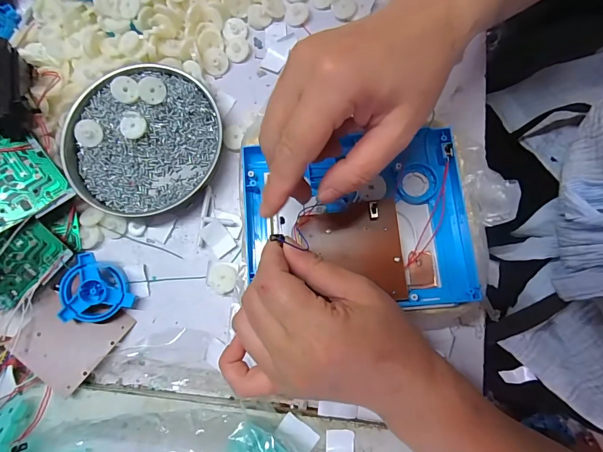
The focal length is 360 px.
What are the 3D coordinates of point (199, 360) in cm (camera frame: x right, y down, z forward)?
(-8.4, 11.1, 29.7)

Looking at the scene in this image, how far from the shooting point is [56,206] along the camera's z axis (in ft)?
0.974

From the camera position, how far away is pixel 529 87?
0.409 meters

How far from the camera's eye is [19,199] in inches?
11.54

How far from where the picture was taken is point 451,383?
8.12 inches

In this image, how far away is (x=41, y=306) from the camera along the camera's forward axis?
299mm

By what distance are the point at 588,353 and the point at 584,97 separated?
0.253 metres

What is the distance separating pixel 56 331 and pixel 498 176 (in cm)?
37.0

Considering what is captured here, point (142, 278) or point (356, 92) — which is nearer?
point (356, 92)

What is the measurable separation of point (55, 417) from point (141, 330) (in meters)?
0.083

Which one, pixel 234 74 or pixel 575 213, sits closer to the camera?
pixel 575 213

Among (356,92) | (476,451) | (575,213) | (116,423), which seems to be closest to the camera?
(356,92)

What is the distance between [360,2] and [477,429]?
358mm

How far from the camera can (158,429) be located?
27.9 centimetres

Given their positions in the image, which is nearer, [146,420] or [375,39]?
[375,39]

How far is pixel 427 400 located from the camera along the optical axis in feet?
0.647

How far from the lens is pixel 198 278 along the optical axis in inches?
12.14

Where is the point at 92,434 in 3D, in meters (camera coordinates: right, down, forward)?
(-0.161, 0.161, 0.277)

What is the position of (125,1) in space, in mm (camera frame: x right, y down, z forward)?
(-158, -201, 322)

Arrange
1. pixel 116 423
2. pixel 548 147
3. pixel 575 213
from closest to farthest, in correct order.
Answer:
pixel 575 213
pixel 116 423
pixel 548 147

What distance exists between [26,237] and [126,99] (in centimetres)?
14.3

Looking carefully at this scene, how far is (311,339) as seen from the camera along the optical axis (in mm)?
180

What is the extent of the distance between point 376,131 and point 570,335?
11.43 inches
